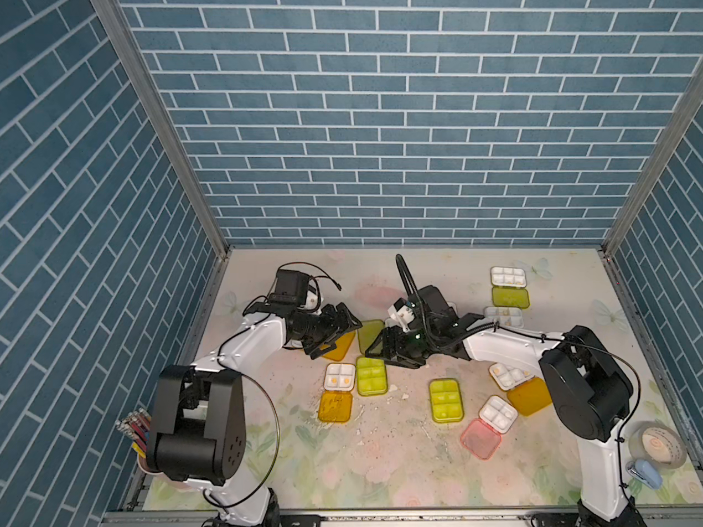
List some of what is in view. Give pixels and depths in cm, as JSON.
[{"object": "tape roll", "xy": [657, 442], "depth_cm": 87.2}, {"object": "pink pillbox", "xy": [498, 415], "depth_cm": 89.8}]
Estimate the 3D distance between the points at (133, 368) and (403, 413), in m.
0.582
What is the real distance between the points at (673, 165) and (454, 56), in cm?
60.6
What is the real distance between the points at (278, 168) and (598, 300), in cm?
93.1
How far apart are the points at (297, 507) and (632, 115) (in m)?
1.125
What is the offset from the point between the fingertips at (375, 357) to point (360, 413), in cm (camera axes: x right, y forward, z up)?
-3.3, -0.6, -12.2
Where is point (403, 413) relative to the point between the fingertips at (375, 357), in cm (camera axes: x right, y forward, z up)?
6.5, -0.1, -12.4
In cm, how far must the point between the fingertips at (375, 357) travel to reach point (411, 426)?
16.8
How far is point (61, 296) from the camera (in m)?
0.674
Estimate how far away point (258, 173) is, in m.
1.075
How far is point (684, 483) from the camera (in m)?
0.823
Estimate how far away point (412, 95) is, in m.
0.911
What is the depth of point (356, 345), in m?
1.015
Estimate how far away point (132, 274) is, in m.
0.854
